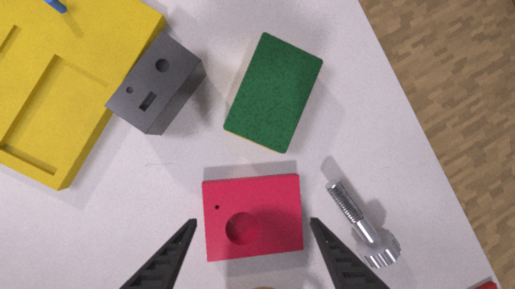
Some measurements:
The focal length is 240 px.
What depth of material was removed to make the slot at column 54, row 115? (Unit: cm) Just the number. 0.6
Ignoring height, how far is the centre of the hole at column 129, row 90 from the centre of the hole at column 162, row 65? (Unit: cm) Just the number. 3.1
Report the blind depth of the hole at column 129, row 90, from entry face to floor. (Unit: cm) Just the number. 0.3
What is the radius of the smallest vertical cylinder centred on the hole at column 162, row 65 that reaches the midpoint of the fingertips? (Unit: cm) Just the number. 13.1
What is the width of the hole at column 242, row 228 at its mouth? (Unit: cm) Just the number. 3.2
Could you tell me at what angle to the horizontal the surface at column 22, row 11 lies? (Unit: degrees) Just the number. 0
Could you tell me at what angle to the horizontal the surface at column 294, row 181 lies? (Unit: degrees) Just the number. 0
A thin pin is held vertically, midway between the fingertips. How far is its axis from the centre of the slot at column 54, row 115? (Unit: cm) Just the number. 18.1
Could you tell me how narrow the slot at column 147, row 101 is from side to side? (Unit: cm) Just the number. 0.6
